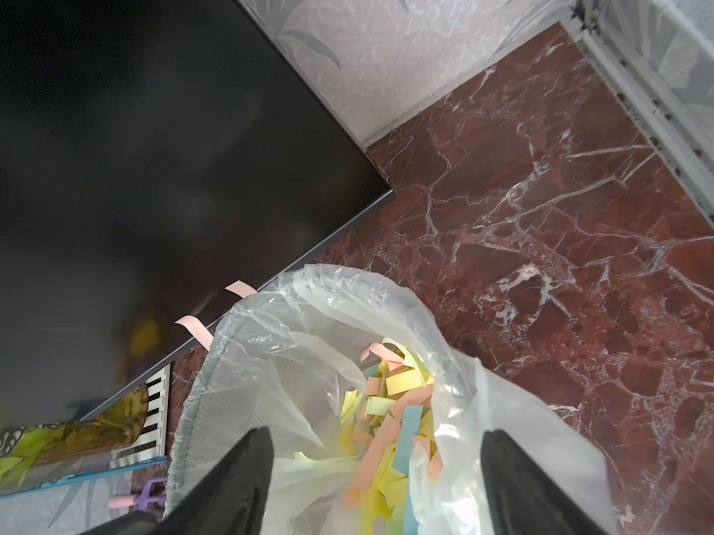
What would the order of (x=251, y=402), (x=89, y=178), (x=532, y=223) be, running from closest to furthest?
(x=89, y=178), (x=251, y=402), (x=532, y=223)

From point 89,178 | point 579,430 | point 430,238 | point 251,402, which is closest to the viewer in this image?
point 89,178

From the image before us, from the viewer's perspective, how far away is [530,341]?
355 mm

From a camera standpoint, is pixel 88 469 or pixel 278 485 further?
pixel 88 469

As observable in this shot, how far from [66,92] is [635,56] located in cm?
62.4

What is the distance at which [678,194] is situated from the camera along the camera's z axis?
1.029 ft

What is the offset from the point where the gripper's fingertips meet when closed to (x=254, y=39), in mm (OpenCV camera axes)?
(-63, -169, 77)

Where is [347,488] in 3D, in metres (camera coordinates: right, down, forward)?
(-0.009, 0.222, 0.323)

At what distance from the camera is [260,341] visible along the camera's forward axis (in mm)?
246

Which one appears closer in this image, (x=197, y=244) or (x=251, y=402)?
(x=251, y=402)

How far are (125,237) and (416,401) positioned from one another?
315 millimetres

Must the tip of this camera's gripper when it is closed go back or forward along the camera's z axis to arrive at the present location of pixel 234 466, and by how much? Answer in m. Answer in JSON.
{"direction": "back", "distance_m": 0.018}

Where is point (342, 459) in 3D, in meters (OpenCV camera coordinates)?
(-0.014, 0.187, 0.314)

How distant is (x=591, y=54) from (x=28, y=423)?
0.935 metres

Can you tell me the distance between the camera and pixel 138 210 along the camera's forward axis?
0.234m

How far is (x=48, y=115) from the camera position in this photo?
0.169 metres

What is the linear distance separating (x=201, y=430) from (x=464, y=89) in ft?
1.852

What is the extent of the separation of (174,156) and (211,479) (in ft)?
0.657

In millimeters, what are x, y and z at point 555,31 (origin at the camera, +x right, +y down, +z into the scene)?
(299, -331, 437)

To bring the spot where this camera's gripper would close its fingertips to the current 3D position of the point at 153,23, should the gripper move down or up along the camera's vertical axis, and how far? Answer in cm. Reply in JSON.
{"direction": "up", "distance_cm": 16.2}

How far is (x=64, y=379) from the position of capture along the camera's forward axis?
0.391m

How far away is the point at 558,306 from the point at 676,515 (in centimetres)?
19.7

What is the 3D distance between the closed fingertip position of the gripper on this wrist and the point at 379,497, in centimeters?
29.9

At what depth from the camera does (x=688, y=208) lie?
30.6cm

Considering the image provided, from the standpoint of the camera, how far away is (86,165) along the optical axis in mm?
196

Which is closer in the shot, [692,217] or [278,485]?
[278,485]

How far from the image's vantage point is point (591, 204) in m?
0.357
